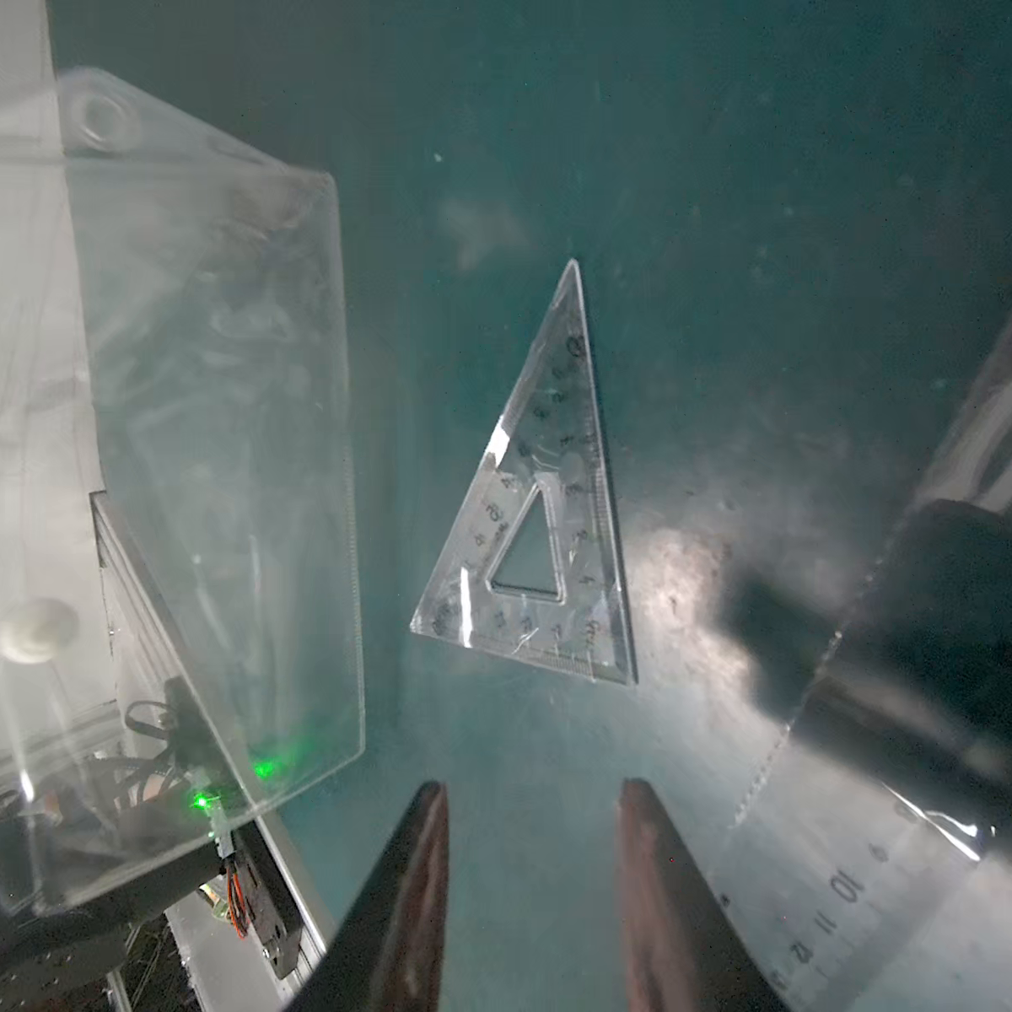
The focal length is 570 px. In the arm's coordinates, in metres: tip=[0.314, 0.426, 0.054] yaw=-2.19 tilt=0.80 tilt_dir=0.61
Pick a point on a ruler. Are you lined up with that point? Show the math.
Ruler: pixel (557, 627)
Going straight down, the gripper lands at: (651, 714)
Offset right in the image ~ -0.026 m
Offset up in the image ~ 0.011 m
Image right, in the arm's axes = (cos(yaw), sin(yaw)) = (cos(-2.19), sin(-2.19)) = (-0.580, -0.814)
Image up, in the arm's axes = (-sin(yaw), cos(yaw)) = (0.814, -0.580)
Move = offset right * image right + offset up * image up = -0.026 * (-0.580, -0.814) + 0.011 * (0.814, -0.580) = (0.024, 0.015) m
New position = tip + move = (0.314, 0.426) + (0.024, 0.015) = (0.338, 0.441) m
Length of the move = sqrt(0.024**2 + 0.015**2) = 0.028 m
Lined up (within 0.02 m)? 0.028 >= 0.02, so no
